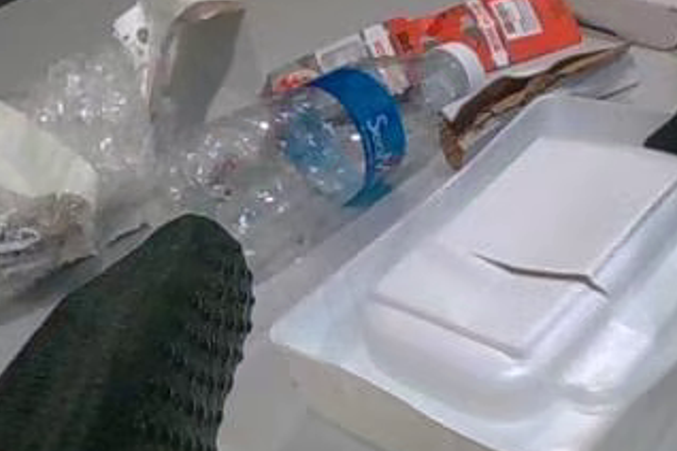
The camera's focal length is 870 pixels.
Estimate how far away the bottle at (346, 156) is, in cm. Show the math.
Physical span ≈ 5.3 cm
Endpoints: (298, 90), (377, 198)
Apparent span = √((377 − 298)² + (198 − 90)²) = 134 px
Depth = focal length × physical span / apparent span = 870 × 5.3 / 134 = 34.4 cm
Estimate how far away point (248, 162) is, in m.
0.346
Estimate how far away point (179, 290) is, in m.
0.079
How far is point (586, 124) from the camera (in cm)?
30.3
